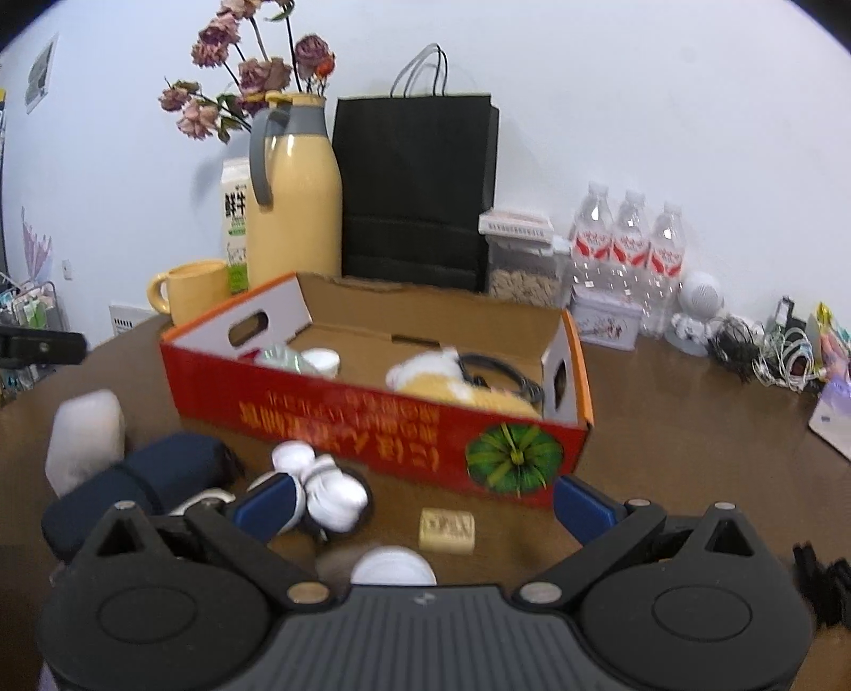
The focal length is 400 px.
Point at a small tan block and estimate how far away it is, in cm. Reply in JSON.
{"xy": [444, 531], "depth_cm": 21.2}
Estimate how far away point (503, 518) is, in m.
0.24
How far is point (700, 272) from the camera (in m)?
0.51
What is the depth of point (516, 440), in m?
0.22
